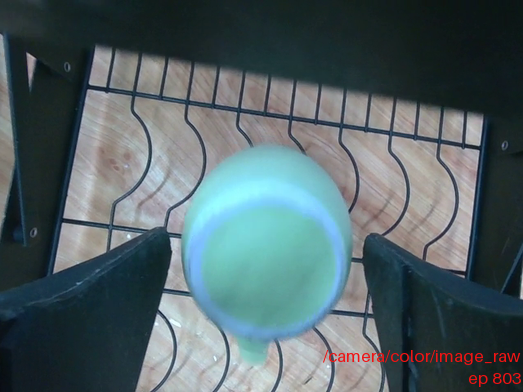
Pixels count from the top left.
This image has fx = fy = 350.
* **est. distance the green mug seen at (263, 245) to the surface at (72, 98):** 0.177 m
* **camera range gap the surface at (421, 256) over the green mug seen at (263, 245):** 0.147 m
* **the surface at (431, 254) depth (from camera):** 0.259 m
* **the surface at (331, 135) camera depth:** 0.263 m
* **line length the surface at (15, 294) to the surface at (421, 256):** 0.251 m
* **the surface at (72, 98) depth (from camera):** 0.221 m
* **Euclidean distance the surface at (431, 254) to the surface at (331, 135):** 0.118 m
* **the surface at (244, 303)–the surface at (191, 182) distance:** 0.160 m
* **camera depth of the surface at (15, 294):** 0.084 m
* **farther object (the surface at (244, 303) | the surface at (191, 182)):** the surface at (191, 182)
